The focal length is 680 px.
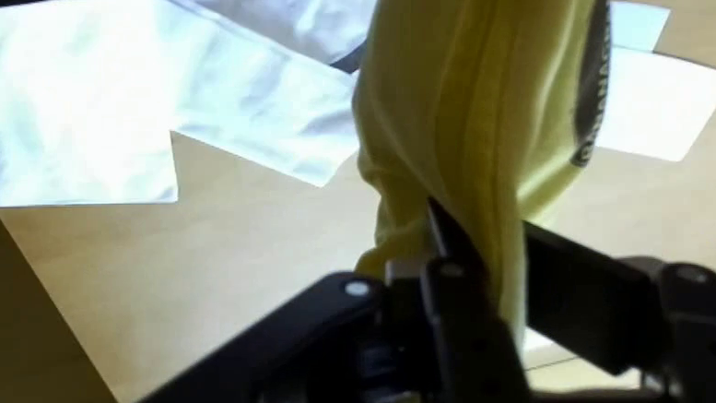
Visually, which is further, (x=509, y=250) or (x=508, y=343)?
(x=509, y=250)

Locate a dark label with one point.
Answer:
(594, 88)

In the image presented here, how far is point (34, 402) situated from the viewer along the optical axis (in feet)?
2.353

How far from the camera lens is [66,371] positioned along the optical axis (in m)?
0.743

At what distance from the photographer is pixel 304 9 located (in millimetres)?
356

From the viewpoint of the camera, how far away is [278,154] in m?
0.433

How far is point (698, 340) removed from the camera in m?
0.098

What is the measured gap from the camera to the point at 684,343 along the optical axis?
0.323ft

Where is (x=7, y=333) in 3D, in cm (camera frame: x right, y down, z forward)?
(-40.4, 15.1, 79.1)

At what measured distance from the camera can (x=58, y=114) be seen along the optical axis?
36.2 centimetres

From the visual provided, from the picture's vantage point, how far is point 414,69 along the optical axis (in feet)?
0.483

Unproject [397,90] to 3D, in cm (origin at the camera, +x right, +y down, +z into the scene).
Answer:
(0.9, -2.5, 15.2)

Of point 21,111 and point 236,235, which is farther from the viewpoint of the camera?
point 236,235

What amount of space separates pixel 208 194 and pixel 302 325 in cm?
35.8

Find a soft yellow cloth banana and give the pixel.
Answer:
(490, 51)

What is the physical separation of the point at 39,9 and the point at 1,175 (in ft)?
0.436

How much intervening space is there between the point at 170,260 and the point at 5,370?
0.388m

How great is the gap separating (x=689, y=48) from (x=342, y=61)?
0.796 feet

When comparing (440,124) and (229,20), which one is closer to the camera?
(440,124)
